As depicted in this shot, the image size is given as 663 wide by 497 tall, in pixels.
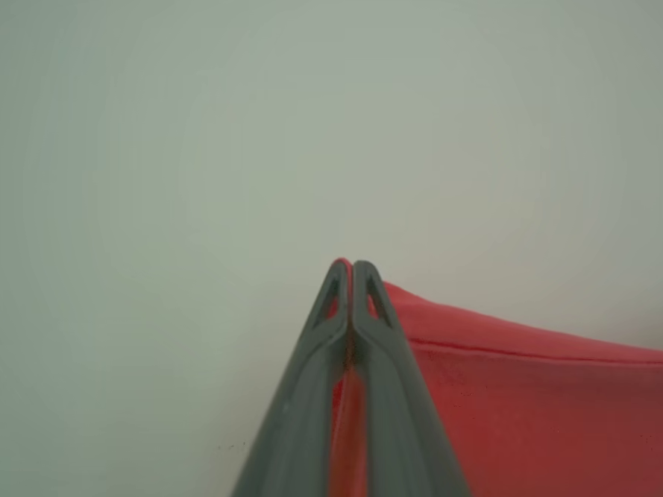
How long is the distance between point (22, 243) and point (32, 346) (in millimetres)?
78

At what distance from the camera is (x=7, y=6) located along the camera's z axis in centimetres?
26.5

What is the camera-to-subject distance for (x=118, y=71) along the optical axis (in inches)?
10.68

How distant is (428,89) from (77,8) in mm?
274

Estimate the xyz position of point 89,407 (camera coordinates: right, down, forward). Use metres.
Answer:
(-0.187, 0.123, 0.272)

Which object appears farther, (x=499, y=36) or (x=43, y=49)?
(x=499, y=36)

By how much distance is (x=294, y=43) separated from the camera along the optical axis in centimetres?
28.5

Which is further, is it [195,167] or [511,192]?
[511,192]

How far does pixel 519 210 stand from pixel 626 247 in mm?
141

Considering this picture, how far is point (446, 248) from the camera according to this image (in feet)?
1.049

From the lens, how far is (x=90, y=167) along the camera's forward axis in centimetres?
27.1

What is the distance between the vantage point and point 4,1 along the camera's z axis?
0.265m

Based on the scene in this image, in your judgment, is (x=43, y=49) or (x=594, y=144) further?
(x=594, y=144)

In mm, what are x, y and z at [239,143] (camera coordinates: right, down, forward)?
(-70, -80, 279)

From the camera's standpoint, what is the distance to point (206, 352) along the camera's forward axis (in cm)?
29.0

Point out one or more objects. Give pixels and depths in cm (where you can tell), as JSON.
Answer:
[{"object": "red-and-white fabric garment", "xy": [576, 419]}, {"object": "wall", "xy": [165, 130], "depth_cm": 27.5}]

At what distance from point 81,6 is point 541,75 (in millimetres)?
372

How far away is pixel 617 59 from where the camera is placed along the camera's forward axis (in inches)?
12.46
